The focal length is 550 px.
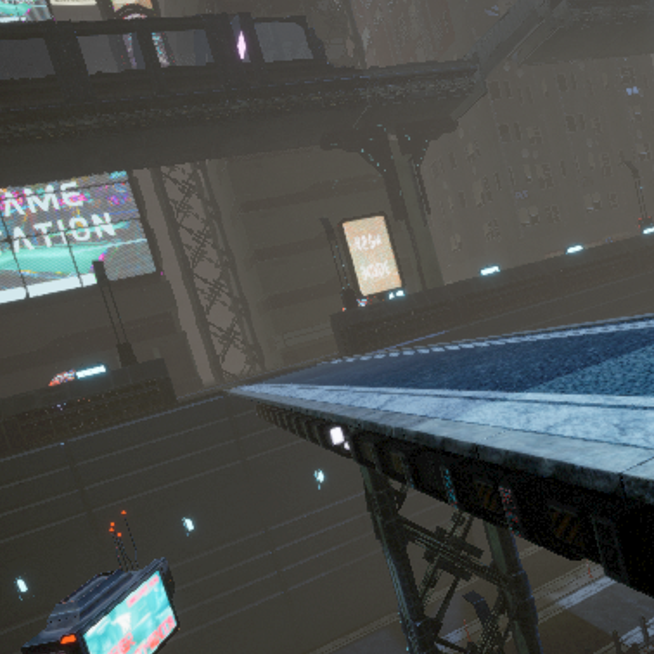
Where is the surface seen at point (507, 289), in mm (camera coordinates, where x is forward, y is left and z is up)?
(27897, -9427, 1851)

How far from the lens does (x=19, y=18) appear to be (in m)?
32.0

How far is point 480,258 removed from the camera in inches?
1746

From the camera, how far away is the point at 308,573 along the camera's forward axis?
2355cm

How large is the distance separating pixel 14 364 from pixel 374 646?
2445 centimetres

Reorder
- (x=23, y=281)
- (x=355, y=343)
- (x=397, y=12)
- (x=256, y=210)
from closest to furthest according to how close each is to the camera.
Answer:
1. (x=355, y=343)
2. (x=23, y=281)
3. (x=256, y=210)
4. (x=397, y=12)

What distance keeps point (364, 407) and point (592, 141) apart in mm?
42770

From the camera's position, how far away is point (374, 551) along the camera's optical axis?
24.4 m

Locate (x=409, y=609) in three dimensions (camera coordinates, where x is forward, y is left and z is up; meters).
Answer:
(11.21, -1.79, -6.11)

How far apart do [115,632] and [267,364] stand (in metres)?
31.4

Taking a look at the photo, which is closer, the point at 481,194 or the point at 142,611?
the point at 142,611

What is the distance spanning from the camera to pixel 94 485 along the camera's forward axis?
22033 millimetres

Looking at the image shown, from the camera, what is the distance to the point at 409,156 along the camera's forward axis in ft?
98.0

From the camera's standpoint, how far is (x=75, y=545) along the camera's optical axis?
2181 centimetres

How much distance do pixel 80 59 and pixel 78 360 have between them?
15255mm

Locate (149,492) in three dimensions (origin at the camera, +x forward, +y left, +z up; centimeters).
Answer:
(2245, 687, -665)

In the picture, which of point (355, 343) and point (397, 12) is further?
point (397, 12)

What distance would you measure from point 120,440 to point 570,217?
35495 mm

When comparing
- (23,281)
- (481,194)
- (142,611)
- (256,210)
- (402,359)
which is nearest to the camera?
(142,611)

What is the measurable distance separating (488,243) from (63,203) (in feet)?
93.1

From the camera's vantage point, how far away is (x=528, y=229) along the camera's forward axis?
39455 mm

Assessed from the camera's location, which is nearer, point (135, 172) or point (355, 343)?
point (355, 343)

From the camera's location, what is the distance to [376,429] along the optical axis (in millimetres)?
5289
